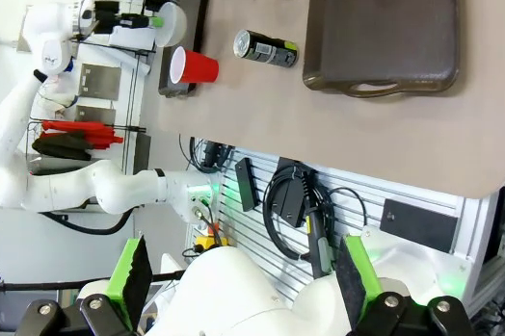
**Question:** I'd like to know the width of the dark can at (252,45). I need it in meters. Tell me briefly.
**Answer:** Close to 0.047 m.

